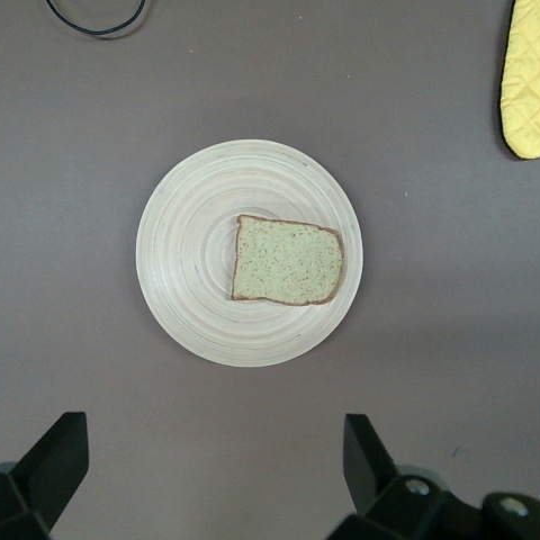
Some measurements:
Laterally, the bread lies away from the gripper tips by 7.0 cm to the right.
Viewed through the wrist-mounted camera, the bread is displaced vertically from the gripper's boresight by 4.3 cm up.
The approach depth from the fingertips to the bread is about 42.4 cm.
